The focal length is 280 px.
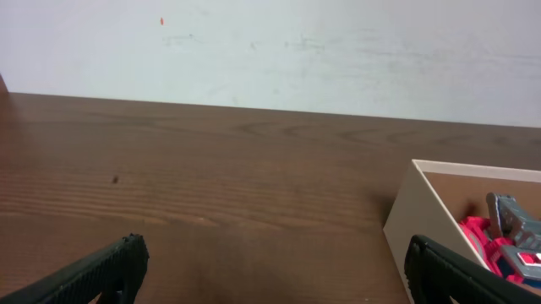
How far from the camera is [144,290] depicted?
24.7cm

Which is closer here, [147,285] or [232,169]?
[147,285]

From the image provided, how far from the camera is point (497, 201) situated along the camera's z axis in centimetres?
26.1

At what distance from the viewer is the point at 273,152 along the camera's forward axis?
46.3 centimetres

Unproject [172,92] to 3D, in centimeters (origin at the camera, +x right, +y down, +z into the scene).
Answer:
(-21.8, -13.0, 59.4)

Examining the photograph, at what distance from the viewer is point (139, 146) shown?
450mm

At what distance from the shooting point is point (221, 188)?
0.37 meters

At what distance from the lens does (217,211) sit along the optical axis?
0.34 meters

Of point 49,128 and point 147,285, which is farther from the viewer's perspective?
point 49,128

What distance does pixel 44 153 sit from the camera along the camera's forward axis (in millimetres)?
413

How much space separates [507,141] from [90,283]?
29.31 inches

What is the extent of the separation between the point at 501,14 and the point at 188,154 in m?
0.64

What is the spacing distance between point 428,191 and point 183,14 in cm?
50.6

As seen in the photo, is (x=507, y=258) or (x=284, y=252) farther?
(x=284, y=252)

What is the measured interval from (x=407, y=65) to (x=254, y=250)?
1.629 feet

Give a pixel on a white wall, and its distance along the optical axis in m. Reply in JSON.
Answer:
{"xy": [271, 51], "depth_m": 0.551}

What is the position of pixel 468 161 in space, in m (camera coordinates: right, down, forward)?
(0.353, 0.017, 0.490)

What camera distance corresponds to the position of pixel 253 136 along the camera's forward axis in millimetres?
507
